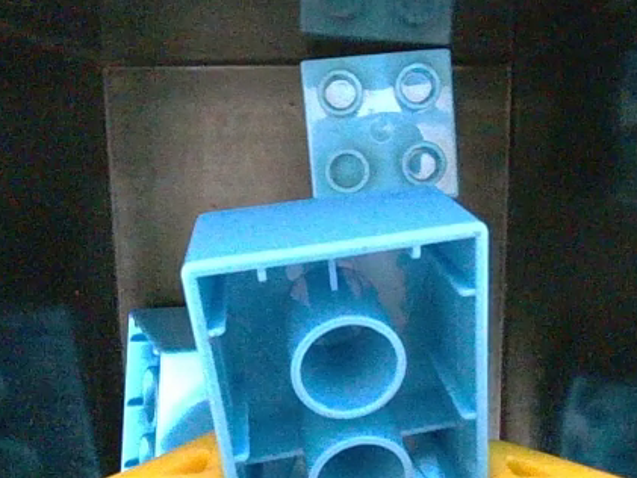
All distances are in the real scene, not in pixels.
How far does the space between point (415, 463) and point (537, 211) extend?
0.061 m

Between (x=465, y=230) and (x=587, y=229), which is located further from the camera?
(x=587, y=229)

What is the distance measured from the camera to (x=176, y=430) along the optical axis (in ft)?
0.381

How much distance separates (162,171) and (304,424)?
8.7 cm

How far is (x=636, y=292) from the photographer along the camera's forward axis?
8.3 centimetres

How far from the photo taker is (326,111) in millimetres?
122

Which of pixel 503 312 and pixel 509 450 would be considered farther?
pixel 503 312

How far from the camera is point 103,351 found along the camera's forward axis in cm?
14.4

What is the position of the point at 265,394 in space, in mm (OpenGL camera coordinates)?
(-7, -22, -85)

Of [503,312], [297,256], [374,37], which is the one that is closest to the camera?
[297,256]

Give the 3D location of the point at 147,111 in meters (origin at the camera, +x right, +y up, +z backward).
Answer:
(-0.041, 0.031, -0.146)

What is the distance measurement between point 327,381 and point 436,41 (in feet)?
0.242

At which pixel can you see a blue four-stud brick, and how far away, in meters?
(375, 126), 0.123 meters

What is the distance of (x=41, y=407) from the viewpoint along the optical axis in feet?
0.387

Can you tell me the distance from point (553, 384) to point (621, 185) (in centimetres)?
4.7

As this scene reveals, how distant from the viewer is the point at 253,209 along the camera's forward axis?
8.3 centimetres

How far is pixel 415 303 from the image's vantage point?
0.087m

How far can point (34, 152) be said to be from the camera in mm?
116

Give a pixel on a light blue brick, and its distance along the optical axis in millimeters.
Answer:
(348,339), 86 millimeters
